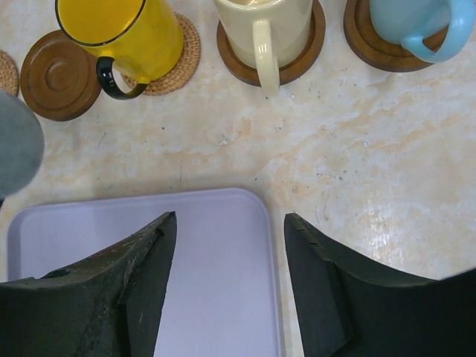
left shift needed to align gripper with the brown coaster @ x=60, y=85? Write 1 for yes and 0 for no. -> 1
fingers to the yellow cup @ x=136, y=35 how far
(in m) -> The yellow cup @ x=136, y=35 lies roughly 0.187m from the fingertips.
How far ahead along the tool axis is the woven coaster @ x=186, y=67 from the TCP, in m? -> Looking down the gripper's axis, the fingertips are behind the woven coaster @ x=186, y=67 by 0.214m.
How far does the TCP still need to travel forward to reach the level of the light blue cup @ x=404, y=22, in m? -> In the gripper's forward direction, the gap from the tips to the light blue cup @ x=404, y=22 measures 0.161m.
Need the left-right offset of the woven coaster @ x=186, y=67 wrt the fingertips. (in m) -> To line the gripper up with the woven coaster @ x=186, y=67, it needs to move 0.051m left.
